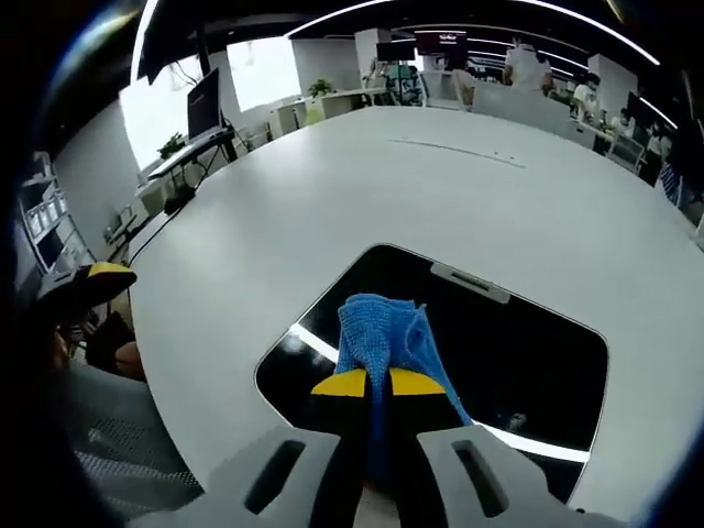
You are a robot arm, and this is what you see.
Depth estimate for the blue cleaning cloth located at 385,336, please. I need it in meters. 0.112 m
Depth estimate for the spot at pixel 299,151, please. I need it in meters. 0.509 m
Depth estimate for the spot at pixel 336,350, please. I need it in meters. 0.143 m
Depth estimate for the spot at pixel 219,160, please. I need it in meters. 2.350 m
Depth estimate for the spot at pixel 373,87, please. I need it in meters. 3.418 m
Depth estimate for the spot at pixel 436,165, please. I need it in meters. 0.338 m
